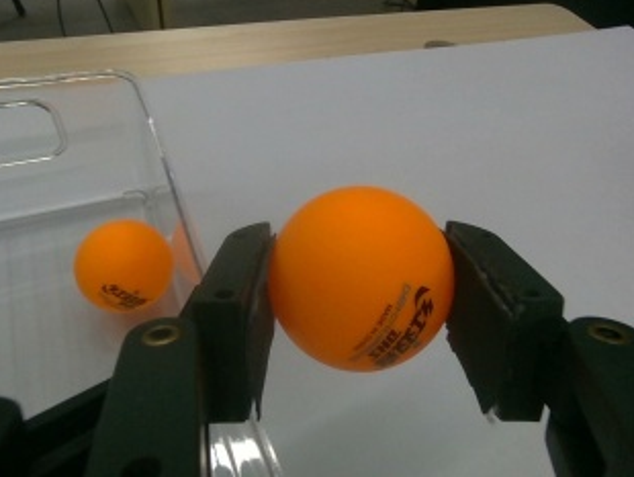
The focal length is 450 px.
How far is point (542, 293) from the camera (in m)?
0.07
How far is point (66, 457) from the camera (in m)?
0.06
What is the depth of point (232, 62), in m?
0.38
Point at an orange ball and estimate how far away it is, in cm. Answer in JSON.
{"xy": [360, 265], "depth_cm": 7.0}
